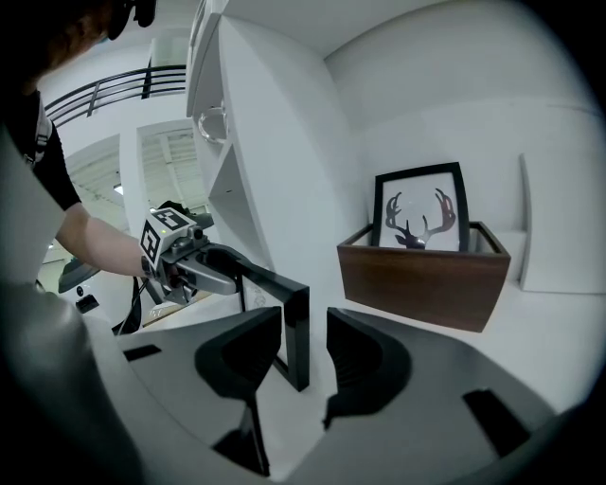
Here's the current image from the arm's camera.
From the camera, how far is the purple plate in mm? I can't find the purple plate in this picture.
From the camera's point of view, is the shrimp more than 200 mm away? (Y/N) I can't spot any shrimp.
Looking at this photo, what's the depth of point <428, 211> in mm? Close to 179 mm.
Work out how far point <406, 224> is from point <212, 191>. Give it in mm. approx 373 mm
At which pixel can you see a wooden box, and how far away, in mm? <420, 280>, 125 mm
